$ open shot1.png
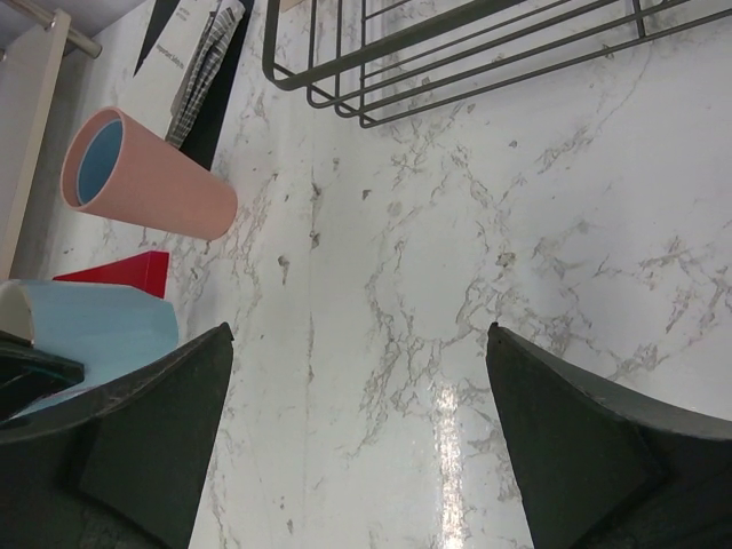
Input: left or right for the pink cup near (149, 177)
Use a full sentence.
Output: To line up with the pink cup near (149, 177), the gripper must shift left.
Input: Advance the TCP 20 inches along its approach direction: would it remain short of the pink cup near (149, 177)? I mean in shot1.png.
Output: no
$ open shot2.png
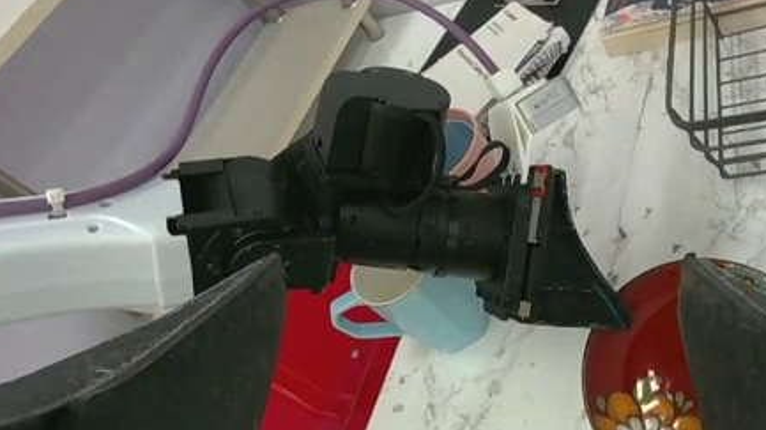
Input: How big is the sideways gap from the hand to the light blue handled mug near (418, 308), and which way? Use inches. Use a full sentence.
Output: For the fingers to line up with the light blue handled mug near (418, 308), the hand should shift 2.0 inches left.
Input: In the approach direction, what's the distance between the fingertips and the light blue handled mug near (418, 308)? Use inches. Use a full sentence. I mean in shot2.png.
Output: The gripper's remaining advance to be level with the light blue handled mug near (418, 308) is 7.5 inches.
